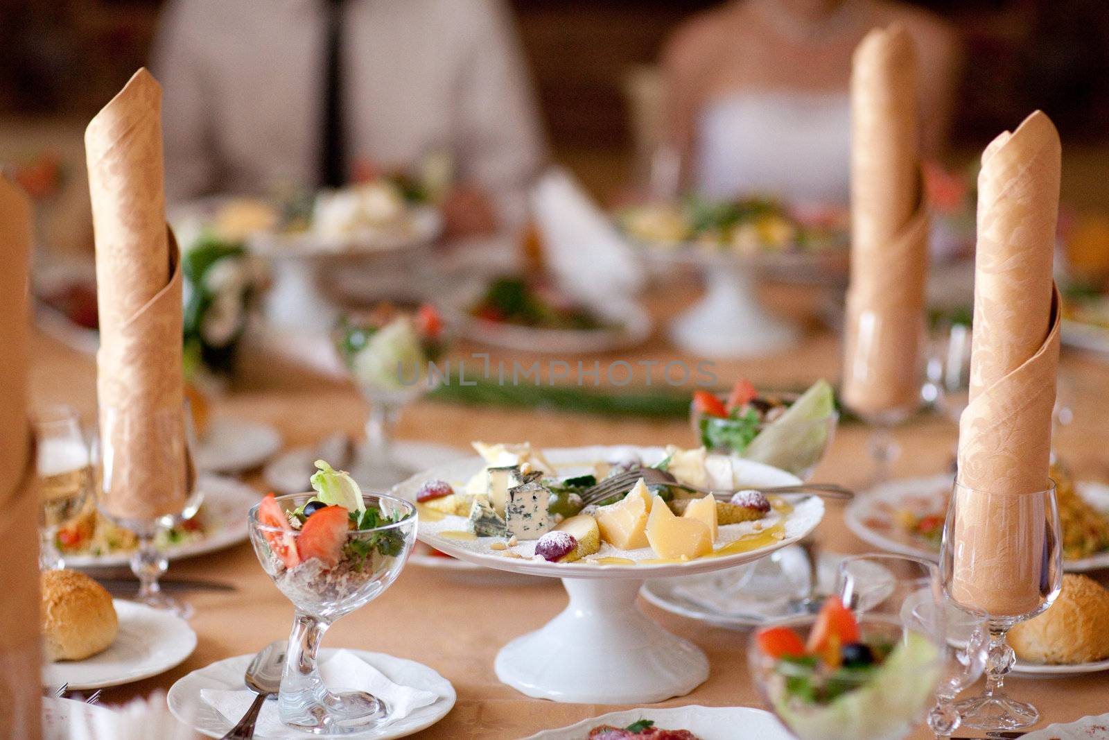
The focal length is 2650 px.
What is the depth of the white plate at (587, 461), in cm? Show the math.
Endpoints: (405, 499), (823, 502)
Real size ≈ 26.5 cm
Apparent size = √((823 - 405)² + (502 - 499)²) = 418 px
Distance from the camera = focal length × real size / apparent size = 2650 × 26.5 / 418 = 168.0 cm
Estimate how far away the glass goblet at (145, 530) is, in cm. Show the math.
Endpoints: (184, 406), (187, 618)
Real size ≈ 14.1 cm
Apparent size = √((187 - 184)² + (618 - 406)²) = 212 px
Distance from the camera = focal length × real size / apparent size = 2650 × 14.1 / 212 = 176.2 cm
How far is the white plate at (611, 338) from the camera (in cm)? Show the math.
Endpoints: (460, 334), (650, 320)
Real size ≈ 19.7 cm
Apparent size = √((650 - 460)² + (334 - 320)²) = 191 px
Distance from the camera = focal length × real size / apparent size = 2650 × 19.7 / 191 = 273.3 cm
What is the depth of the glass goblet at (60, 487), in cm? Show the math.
Endpoints: (56, 407), (62, 568)
Real size ≈ 11.0 cm
Apparent size = √((62 - 56)² + (568 - 407)²) = 161 px
Distance from the camera = focal length × real size / apparent size = 2650 × 11.0 / 161 = 181.1 cm
